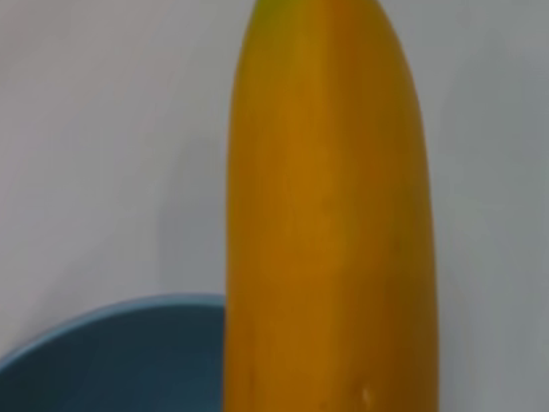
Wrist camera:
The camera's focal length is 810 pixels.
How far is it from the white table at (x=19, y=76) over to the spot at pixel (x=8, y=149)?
1.4in.
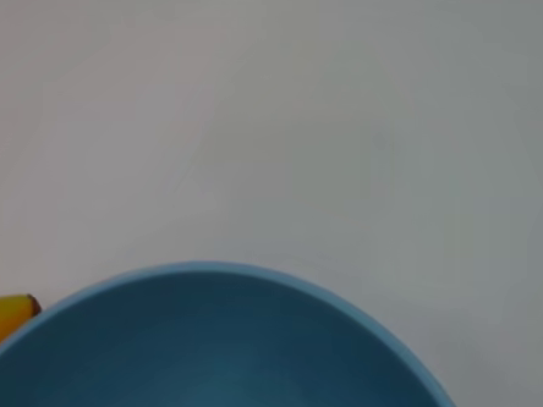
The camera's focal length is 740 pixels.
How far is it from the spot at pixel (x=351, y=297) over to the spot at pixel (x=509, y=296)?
2.6in.
